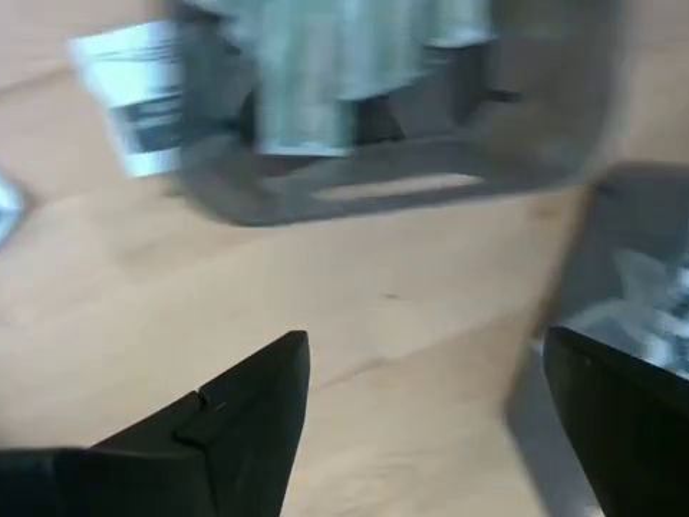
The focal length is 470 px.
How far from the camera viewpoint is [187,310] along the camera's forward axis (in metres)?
0.234

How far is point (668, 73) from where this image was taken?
21.7 centimetres

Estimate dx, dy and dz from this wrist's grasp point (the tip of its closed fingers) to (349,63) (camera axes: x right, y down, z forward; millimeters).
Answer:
(-17, -99, 80)

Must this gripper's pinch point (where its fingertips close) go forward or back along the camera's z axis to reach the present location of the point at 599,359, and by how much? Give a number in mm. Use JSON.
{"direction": "back", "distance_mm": 26}

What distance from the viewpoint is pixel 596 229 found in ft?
0.794

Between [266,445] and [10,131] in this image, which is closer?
[266,445]

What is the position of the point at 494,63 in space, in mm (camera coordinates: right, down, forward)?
(69, -89, 207)

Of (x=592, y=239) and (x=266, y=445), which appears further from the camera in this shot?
(x=592, y=239)

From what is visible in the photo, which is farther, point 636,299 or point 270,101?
point 636,299

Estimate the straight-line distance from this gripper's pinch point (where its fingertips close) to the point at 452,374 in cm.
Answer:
17.0

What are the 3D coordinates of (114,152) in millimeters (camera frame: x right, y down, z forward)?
(-97, -45, 206)

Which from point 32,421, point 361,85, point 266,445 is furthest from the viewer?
point 32,421

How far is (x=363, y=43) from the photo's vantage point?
0.614 ft

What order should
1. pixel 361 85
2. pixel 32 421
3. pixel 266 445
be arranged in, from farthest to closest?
pixel 32 421, pixel 361 85, pixel 266 445

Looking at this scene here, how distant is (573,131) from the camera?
0.729 ft

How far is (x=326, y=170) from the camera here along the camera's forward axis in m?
0.217

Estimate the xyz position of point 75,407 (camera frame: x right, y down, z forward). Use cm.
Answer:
(-13.6, 7.6, 24.6)

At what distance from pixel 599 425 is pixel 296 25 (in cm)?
17.1

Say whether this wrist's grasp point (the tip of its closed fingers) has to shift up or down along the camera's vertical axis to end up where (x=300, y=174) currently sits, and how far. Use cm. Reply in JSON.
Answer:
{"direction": "up", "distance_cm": 5.9}

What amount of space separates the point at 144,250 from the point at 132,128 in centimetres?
5.5

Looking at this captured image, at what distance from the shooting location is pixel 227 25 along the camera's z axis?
191 mm

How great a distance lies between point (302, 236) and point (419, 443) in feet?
0.492

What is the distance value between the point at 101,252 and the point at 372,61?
14.8 cm

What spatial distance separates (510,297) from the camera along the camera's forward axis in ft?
0.825

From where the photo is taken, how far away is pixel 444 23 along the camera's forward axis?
0.646 feet

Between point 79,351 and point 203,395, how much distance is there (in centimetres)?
19.4

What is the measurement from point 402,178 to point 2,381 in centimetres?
21.7
